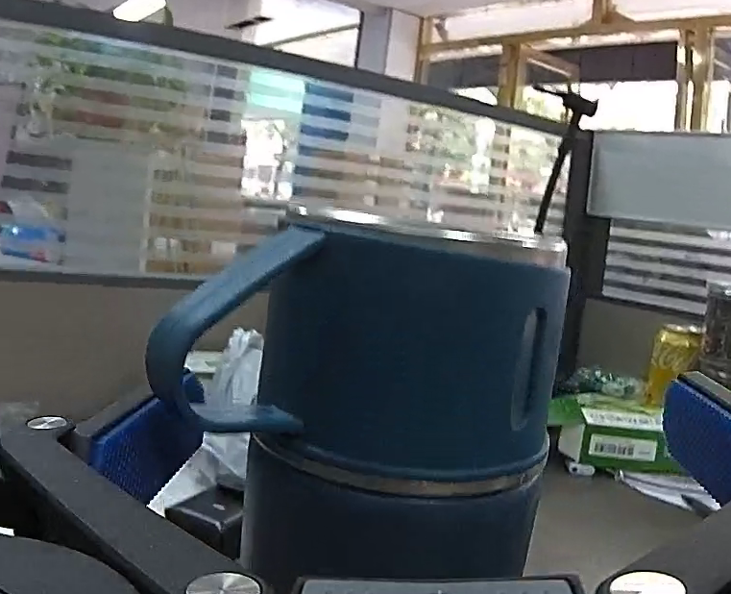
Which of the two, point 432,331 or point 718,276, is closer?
point 432,331

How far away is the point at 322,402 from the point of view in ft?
0.42

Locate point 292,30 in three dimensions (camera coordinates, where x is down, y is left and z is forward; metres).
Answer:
(-1.933, 0.562, 5.007)

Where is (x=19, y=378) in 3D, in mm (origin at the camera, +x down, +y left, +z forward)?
(71, 280, 533)

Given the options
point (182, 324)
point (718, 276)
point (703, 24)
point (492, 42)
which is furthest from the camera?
point (492, 42)

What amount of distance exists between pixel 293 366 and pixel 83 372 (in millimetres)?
487

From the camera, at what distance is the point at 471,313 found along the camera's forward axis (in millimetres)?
124

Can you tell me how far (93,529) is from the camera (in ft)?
0.23

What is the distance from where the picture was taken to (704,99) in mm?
3945

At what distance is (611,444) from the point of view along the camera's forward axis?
59.7cm

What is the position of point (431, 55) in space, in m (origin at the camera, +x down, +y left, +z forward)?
(-1.834, -0.490, 5.251)

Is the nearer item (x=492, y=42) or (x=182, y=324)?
(x=182, y=324)

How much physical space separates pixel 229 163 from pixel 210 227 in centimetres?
5.8

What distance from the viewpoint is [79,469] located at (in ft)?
0.28

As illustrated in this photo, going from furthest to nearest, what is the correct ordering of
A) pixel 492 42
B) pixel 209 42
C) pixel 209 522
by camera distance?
pixel 492 42 > pixel 209 42 > pixel 209 522

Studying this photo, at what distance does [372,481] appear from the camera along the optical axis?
0.416 ft

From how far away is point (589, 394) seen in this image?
0.82 metres

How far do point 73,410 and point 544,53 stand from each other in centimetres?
485.3

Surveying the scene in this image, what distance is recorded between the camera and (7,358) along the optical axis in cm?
52.3

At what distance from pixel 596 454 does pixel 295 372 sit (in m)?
0.53

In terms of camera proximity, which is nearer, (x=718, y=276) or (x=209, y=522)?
(x=209, y=522)

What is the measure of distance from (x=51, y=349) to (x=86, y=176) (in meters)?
0.14

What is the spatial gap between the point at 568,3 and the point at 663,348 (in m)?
4.47
